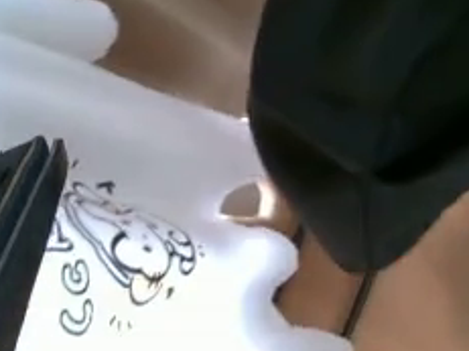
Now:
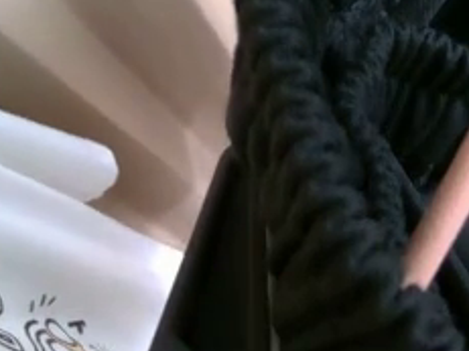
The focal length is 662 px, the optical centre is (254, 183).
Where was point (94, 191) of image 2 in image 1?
[97, 49]
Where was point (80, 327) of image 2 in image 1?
[109, 188]
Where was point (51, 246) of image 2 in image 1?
[62, 108]
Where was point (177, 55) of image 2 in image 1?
out of view
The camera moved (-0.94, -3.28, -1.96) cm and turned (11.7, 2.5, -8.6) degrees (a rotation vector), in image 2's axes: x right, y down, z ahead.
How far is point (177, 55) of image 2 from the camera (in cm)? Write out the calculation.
Same point in image 1: out of view, so can't triangulate
Estimated depth ≈ 91.3 cm
